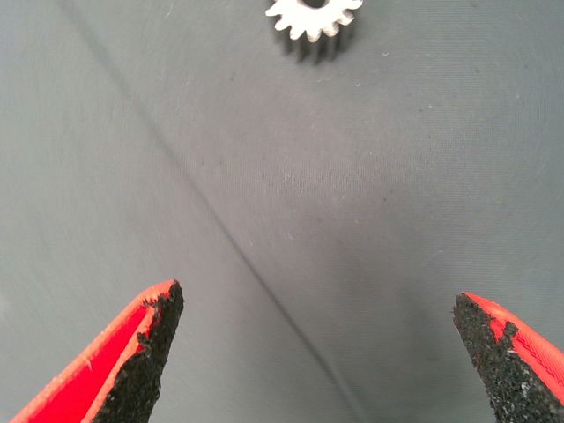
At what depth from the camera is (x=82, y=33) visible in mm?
180

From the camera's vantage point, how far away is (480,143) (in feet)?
0.549

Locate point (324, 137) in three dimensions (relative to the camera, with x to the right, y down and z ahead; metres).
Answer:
(0.019, -0.039, 0.173)

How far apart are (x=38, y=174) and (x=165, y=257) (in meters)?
0.083

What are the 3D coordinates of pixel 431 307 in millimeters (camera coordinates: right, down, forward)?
(71, 45, 168)

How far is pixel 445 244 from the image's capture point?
0.168 m

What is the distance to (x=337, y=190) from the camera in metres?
0.172

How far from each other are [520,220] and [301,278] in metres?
0.110

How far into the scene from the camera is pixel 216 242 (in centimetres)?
17.6

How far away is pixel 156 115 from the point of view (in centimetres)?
17.7

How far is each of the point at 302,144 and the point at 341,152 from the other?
0.020 metres

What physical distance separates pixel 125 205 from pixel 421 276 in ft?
0.510

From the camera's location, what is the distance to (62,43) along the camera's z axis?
181 millimetres

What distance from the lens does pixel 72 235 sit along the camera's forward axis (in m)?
0.181
